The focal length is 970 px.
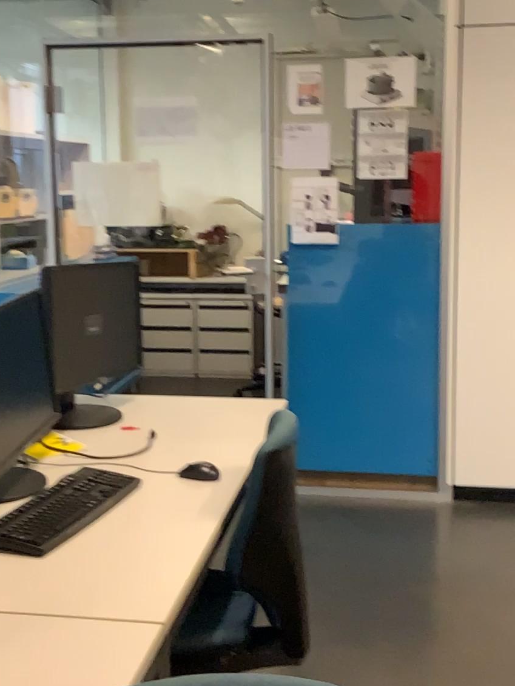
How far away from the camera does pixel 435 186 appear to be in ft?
14.3

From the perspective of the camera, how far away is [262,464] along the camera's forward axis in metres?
2.16

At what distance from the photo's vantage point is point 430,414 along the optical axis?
4.42 m

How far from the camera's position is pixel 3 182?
4.73 metres

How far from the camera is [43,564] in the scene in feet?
6.23

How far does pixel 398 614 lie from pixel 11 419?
1600 mm

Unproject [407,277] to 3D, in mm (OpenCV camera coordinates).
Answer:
(671, -290, 4321)

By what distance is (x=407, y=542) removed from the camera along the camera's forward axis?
3.94m

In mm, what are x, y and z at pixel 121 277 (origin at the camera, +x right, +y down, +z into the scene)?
(-439, -210, 3123)

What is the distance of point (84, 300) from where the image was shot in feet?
9.49

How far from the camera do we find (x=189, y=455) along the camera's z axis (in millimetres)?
2573

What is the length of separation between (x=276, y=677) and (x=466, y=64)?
3513mm

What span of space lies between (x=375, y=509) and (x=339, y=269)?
1081 millimetres

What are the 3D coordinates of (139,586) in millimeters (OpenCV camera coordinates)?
(-216, 447, 1801)

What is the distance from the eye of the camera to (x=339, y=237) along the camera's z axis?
4.35 metres
